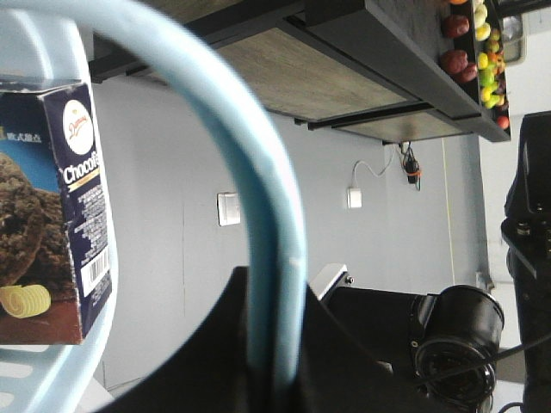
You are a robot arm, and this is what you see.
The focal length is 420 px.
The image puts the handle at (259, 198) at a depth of 2.9 in.
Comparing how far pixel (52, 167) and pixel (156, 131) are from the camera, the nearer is pixel (52, 167).
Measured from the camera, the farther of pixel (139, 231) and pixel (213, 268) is pixel (213, 268).
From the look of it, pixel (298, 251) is 3.0 in from the camera.
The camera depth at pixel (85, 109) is 8.0 in.
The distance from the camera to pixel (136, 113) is 48.5 in.
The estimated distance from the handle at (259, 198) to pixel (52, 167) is 6.1 in.
